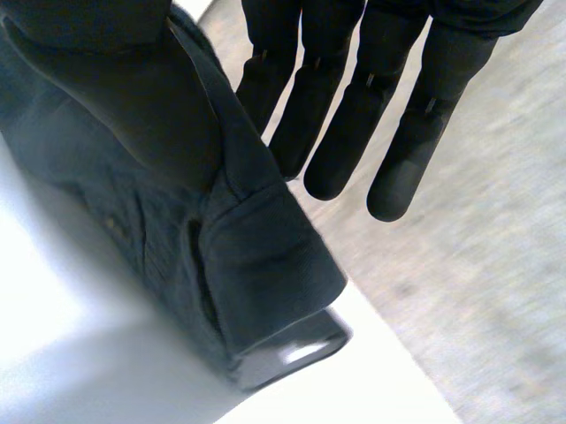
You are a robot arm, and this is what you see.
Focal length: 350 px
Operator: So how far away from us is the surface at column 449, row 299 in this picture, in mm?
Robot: Approximately 560 mm
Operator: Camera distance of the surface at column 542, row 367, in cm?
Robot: Approximately 50 cm
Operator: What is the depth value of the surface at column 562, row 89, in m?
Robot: Approximately 0.51 m
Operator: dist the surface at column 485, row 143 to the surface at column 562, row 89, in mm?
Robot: Approximately 123 mm
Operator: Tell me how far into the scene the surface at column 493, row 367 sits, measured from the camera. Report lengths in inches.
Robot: Approximately 21 in
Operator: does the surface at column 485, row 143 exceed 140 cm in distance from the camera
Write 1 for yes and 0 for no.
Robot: 0
